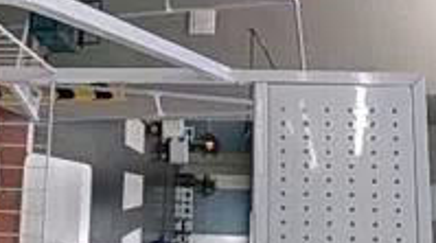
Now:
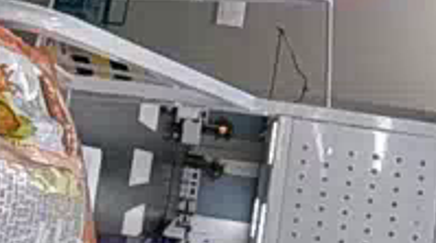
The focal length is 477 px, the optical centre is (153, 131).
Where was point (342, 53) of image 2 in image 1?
[314, 48]
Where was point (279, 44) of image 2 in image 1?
[252, 45]
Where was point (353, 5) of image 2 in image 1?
[318, 1]
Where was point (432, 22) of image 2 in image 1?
[395, 10]
